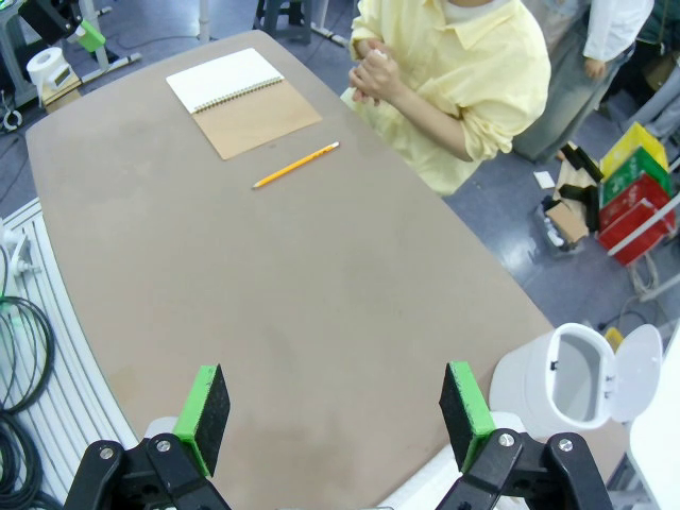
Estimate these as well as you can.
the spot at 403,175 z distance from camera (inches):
26.0
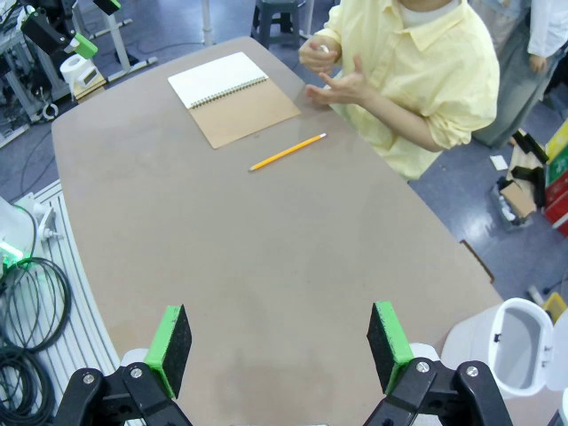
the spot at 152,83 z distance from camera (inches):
27.8
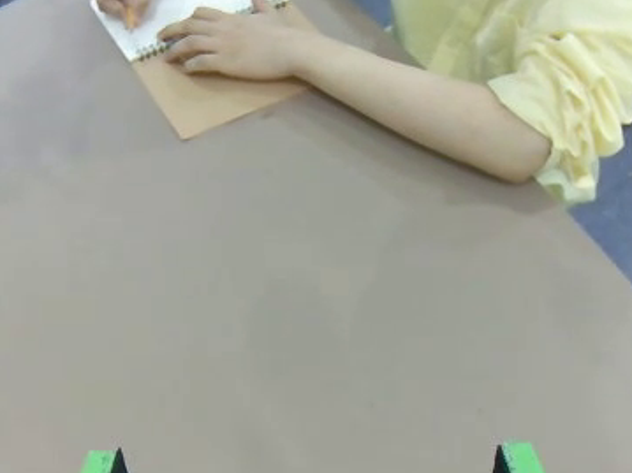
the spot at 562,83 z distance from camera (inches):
21.2
